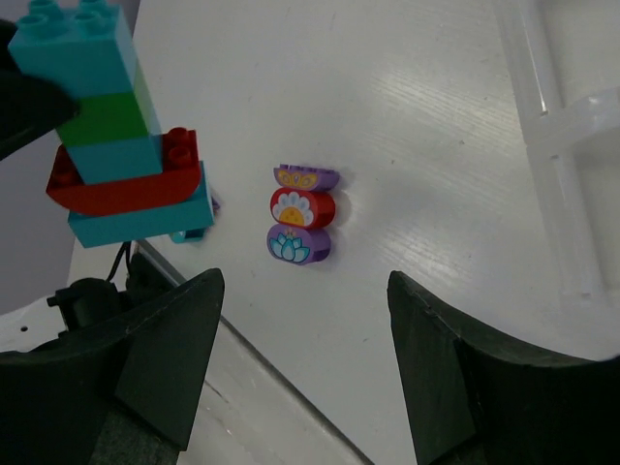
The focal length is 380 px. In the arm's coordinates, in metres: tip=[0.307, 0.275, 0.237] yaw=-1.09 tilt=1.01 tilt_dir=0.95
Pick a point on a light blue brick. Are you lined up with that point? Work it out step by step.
Light blue brick: pixel (192, 213)
Where the gripper would land, going straight down: (464, 248)
Offset right in the image ≈ -0.068 m
Offset up in the image ≈ 0.026 m
Image right, in the arm's axes = (cos(yaw), sin(yaw)) = (cos(-1.09), sin(-1.09)) = (0.462, -0.887)
Image up, in the arm's axes = (-sin(yaw), cos(yaw)) = (0.887, 0.462)
Move = offset right × image right + offset up × image up = -0.068 × (0.462, -0.887) + 0.026 × (0.887, 0.462) = (-0.008, 0.072) m
Target = tip + move = (0.307, 0.275) + (-0.008, 0.072) = (0.299, 0.347) m
Distance to move = √((-0.008)² + 0.072²) = 0.072 m
Lined up (within 0.02 m)? 0.072 ≥ 0.02, so no
